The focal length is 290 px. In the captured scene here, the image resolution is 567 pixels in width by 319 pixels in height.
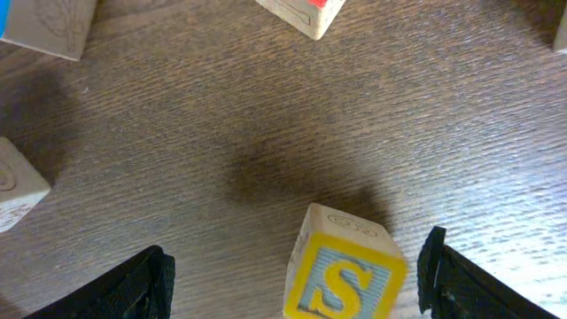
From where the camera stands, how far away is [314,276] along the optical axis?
0.09 meters

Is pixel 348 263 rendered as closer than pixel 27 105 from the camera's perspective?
Yes

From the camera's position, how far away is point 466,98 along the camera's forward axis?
0.11m

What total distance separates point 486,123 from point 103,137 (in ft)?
0.50

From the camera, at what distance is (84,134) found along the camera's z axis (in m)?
0.12

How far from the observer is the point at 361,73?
10.9 centimetres

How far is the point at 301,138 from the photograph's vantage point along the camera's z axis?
11.3 cm

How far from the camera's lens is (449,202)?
0.367 ft

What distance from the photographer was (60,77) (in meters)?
0.12

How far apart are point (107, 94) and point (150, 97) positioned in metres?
0.02

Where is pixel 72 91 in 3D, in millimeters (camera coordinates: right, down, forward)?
(-86, -28, 118)

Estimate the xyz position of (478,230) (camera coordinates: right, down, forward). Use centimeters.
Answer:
(7.8, 2.9, 11.2)

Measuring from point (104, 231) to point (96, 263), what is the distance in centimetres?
1.6

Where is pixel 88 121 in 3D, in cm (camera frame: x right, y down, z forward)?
(-8.0, -1.5, 11.9)

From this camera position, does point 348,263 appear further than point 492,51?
No

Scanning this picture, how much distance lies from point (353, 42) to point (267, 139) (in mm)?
49

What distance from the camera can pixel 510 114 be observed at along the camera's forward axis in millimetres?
106

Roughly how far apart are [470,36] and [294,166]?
0.265ft

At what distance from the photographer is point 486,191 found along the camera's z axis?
0.11m

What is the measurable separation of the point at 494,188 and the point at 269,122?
9.1cm

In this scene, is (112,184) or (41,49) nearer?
(41,49)
